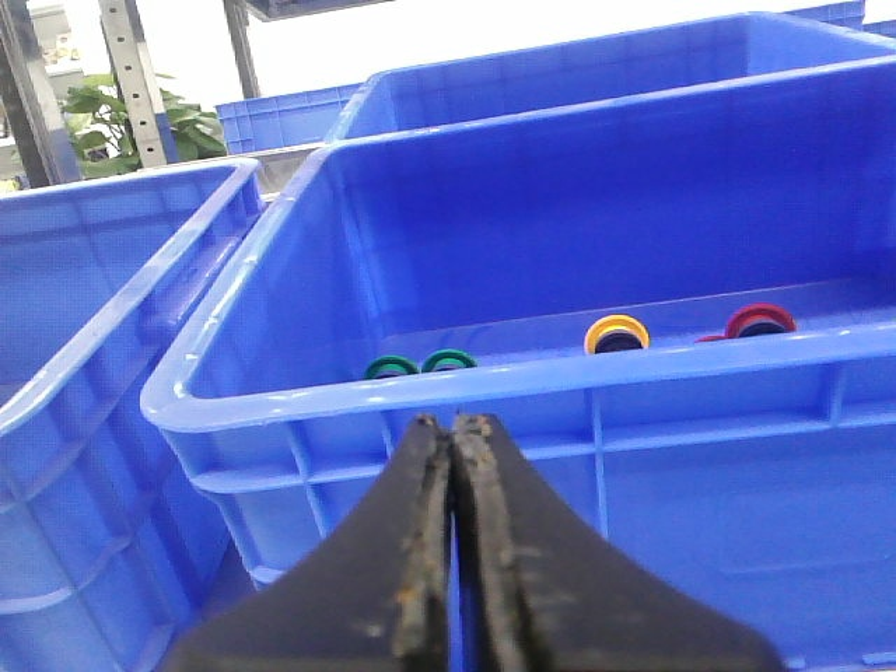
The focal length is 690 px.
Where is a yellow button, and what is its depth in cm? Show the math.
Position in the image: (616, 332)
Edges: (586, 336), (645, 329)
Apparent size = sqrt((645 - 586)^2 + (336 - 329)^2) = 59 px
True size: about 3.6 cm
Depth = focal length * true size / apparent size = 690 * 3.6 / 59 = 42.1 cm
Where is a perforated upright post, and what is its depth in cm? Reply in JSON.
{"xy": [137, 79], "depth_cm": 119.3}
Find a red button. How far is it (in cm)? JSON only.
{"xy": [759, 317], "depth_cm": 40.7}
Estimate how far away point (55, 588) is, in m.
0.257
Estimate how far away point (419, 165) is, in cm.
48.3
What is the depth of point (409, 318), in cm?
54.2
